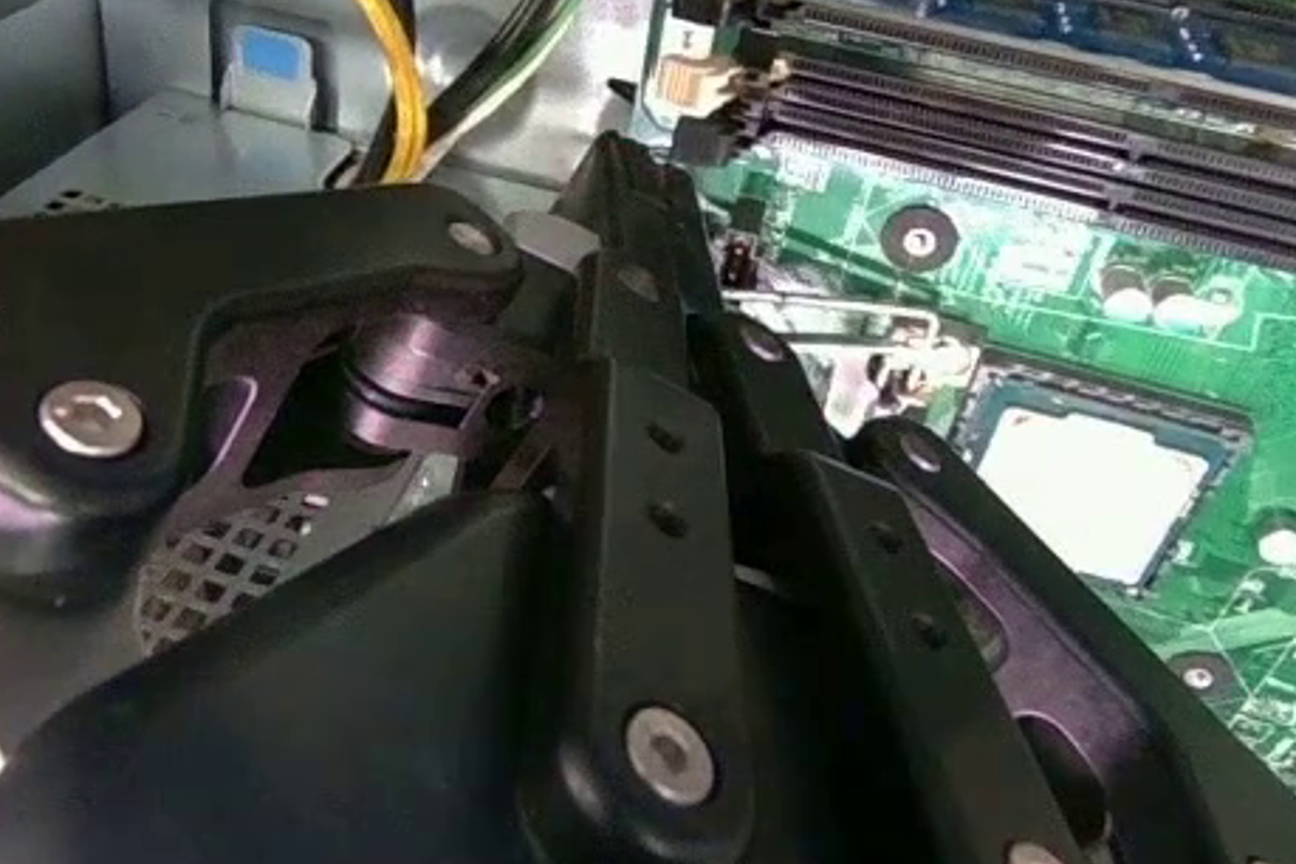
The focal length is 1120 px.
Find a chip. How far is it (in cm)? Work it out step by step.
Location: (1102, 461)
Opposite edges: (962, 425), (1196, 508)
Span in pixels = √((1196 - 962)² + (508 - 425)²) = 248 px
Real span ≈ 4.1 cm
Distance = focal length · real span / span in pixels = 1120 · 4.1 / 248 = 18.5 cm
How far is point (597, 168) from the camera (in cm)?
15.5
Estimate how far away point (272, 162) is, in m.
0.201
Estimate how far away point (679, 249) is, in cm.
14.0
